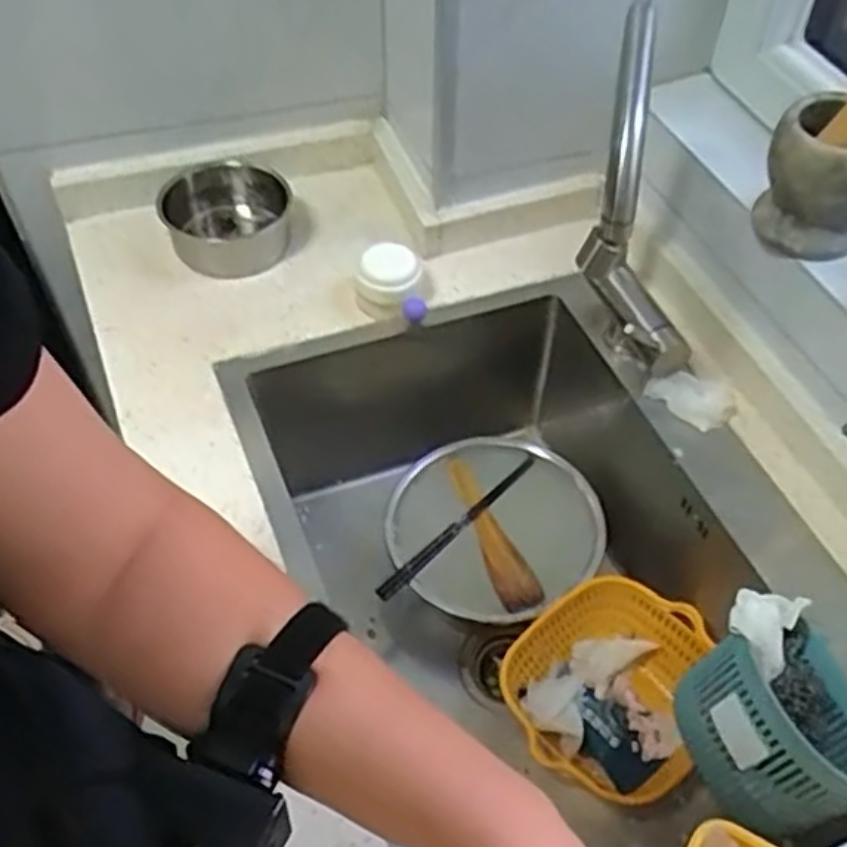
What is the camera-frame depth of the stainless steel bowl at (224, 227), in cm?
91.1
